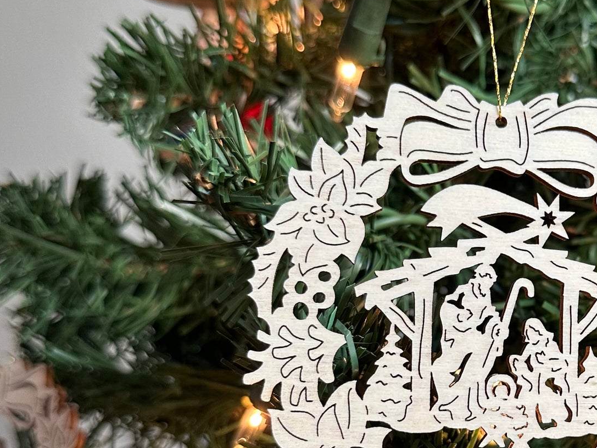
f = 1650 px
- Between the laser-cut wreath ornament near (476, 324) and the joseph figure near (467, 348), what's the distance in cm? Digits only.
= 0.5
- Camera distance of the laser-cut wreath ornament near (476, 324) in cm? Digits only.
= 32.5
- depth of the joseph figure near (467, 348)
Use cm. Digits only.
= 32.3
